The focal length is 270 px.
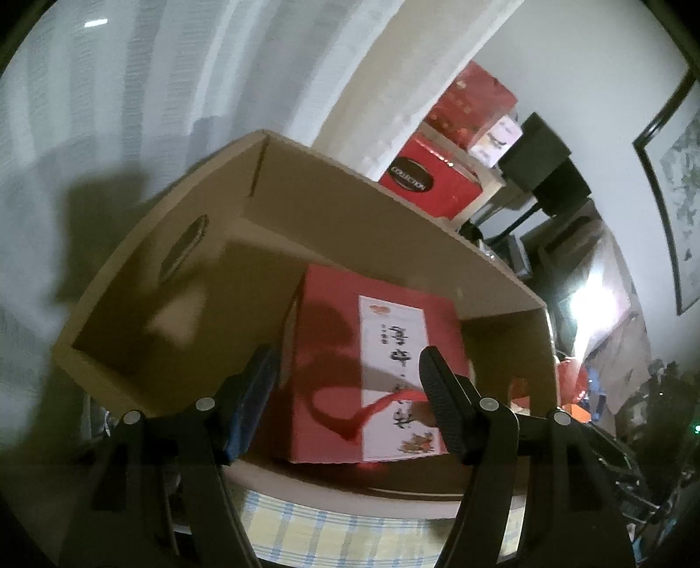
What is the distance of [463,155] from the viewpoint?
0.584 m

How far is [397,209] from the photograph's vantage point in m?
0.240

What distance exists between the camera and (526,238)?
1.094m

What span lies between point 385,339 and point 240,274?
16.1 cm

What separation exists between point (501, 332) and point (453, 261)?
0.149 metres

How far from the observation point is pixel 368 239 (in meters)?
0.273

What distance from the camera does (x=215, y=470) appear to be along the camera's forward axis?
0.153ft

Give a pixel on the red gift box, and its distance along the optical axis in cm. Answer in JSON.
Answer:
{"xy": [372, 372], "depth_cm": 14.1}

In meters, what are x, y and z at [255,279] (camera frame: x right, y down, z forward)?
(-0.090, -0.002, 0.252)

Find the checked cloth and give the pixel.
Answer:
(328,533)

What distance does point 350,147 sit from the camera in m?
0.283

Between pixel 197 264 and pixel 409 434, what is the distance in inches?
8.42

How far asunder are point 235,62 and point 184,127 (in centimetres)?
7.0

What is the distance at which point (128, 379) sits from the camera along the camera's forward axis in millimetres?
146

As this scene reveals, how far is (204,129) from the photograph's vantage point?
185 millimetres

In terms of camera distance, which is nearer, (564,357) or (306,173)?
(306,173)

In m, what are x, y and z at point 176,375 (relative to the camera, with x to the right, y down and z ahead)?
(-0.136, 0.074, 0.173)

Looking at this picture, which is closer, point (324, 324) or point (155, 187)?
point (324, 324)

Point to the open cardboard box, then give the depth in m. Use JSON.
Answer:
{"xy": [350, 209], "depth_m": 0.252}

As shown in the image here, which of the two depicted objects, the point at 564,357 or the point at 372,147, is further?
the point at 564,357
